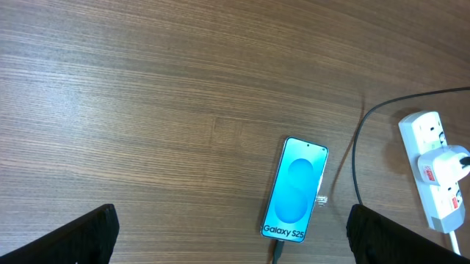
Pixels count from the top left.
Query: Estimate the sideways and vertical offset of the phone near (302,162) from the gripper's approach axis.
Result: 9.7 centimetres right, then 11.6 centimetres down
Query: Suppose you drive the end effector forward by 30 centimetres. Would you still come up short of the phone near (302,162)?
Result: no
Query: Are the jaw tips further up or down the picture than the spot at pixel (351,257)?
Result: up
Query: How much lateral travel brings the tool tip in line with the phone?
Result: 9.7 centimetres right
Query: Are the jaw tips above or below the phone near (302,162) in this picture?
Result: below
